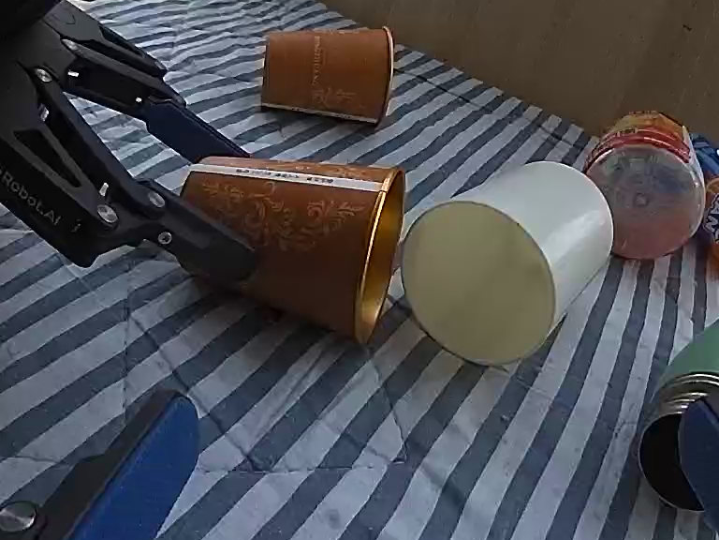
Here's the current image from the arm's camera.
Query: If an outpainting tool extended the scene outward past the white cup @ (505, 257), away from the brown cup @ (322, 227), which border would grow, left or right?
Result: right
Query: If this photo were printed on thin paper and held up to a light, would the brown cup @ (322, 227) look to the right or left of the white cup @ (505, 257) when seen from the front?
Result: left
